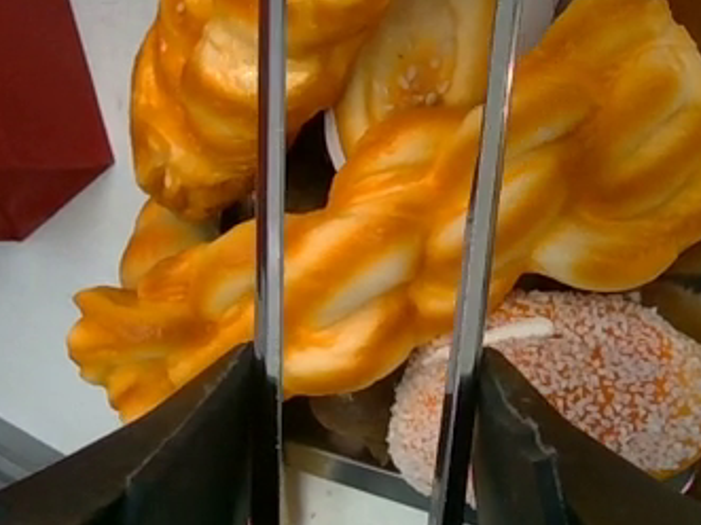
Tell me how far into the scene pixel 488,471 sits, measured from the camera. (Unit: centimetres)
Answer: 9.6
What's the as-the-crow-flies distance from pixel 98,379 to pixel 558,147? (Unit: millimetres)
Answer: 175
